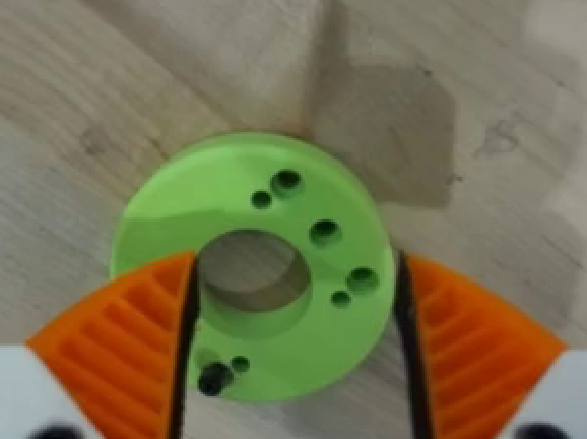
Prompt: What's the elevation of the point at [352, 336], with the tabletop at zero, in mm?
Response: Its height is 18 millimeters.

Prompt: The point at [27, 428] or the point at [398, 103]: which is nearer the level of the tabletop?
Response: It's the point at [398, 103].

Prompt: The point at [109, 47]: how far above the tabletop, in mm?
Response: It's 0 millimeters up.

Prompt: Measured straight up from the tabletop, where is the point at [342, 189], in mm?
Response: It's 18 millimeters up.

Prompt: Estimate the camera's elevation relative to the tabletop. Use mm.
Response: The camera is at 226 millimeters.

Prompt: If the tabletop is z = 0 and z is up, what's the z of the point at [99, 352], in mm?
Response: It's 130 millimeters up.

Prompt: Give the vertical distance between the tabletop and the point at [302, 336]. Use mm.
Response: It's 18 millimeters up.

